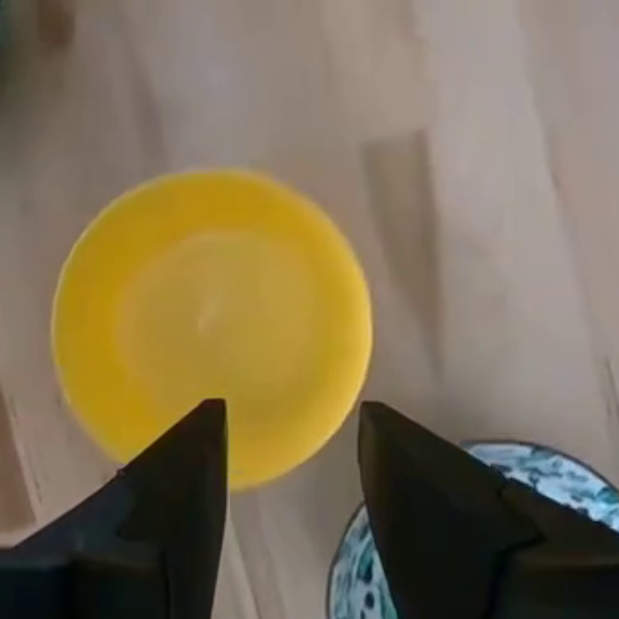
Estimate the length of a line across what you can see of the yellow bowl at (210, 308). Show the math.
Real size ~ 11.9 cm
Edge pixels: (57, 287), (367, 359)
Size in pixels = sqrt((367 - 57)**2 + (359 - 287)**2) = 318 px
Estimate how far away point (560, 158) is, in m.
0.265
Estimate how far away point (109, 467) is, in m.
0.269
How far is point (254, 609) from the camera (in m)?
0.271
